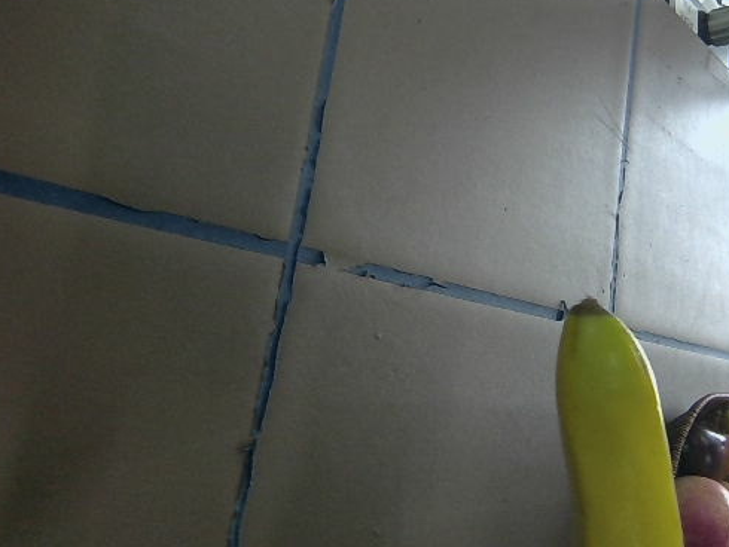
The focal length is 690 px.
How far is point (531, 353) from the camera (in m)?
0.587
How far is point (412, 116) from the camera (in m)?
0.493
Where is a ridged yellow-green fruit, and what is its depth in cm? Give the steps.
Position in the image: (609, 400)
Opposite edges: (563, 433), (663, 419)
Apparent span = √((663 − 563)² + (433 − 419)²) = 101 px
Actual span ≈ 3.5 cm
Distance = focal length × actual span / apparent span = 690 × 3.5 / 101 = 23.9 cm
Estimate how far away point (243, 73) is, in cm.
39.1
